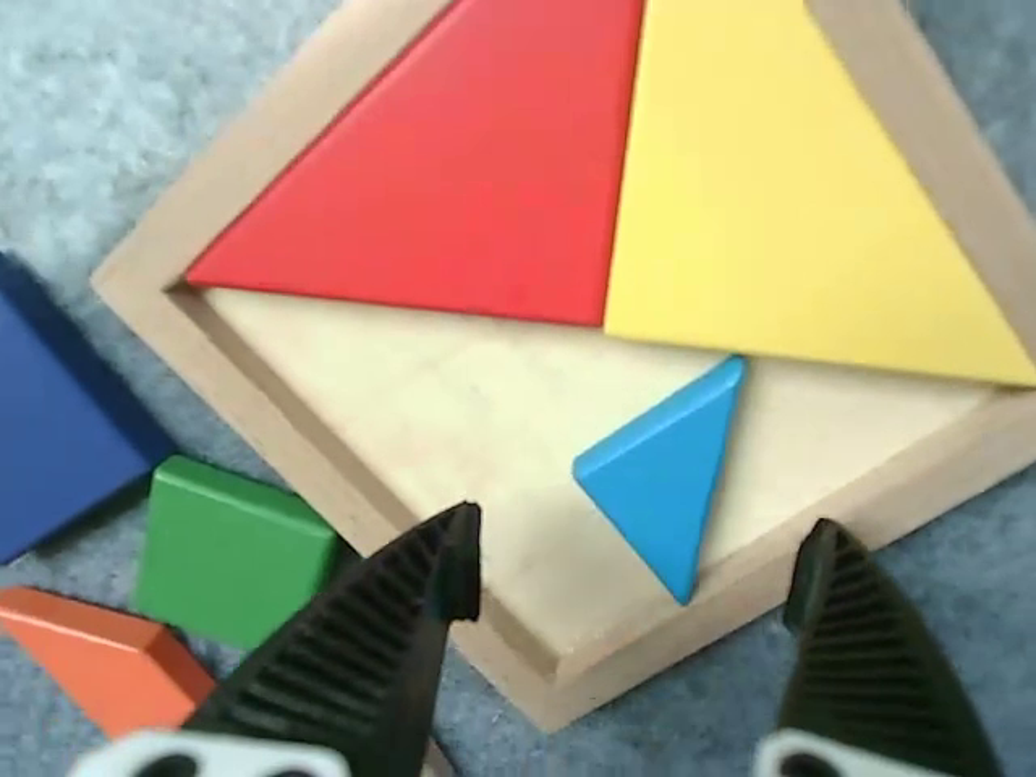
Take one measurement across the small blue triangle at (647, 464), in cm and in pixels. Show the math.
True size ≈ 2.2 cm
Endpoints: (588, 450), (718, 482)
Apparent size = √((718 - 588)² + (482 - 450)²) = 134 px
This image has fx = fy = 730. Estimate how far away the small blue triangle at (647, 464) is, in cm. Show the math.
Distance = focal length · true size / apparent size = 730 · 2.2 / 134 = 12.0 cm
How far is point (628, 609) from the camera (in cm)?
14.1
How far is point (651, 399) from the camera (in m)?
0.124
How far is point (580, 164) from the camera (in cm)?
10.5
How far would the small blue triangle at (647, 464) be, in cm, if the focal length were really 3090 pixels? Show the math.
Distance = focal length · true size / apparent size = 3090 · 2.2 / 134 = 50.7 cm
